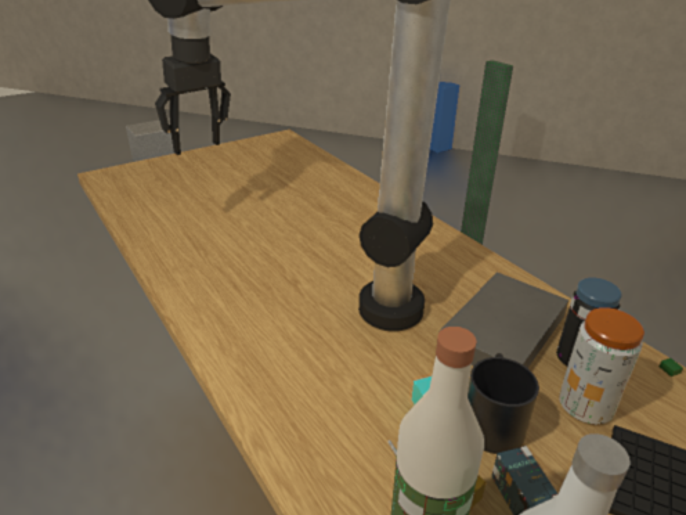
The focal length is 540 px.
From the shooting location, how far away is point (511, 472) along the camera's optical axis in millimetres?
617

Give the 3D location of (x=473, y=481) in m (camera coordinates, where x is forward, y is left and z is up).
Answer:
(0.482, -0.116, -0.199)

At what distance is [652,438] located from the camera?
27.44 inches

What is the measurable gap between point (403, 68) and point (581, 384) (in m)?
0.469

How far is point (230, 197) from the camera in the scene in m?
1.288

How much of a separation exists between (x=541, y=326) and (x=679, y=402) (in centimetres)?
20.9

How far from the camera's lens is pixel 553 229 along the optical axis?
2.385 m

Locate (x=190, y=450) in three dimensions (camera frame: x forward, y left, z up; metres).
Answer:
(1.404, 0.395, -0.498)

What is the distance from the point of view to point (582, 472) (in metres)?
0.336

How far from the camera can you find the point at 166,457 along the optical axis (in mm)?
1386

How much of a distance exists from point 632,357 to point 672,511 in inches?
6.76

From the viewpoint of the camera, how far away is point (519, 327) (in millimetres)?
842

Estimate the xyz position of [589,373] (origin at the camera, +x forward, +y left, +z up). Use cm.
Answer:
(68.9, -31.5, -14.7)

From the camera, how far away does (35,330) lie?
5.871ft

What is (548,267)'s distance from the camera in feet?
6.978
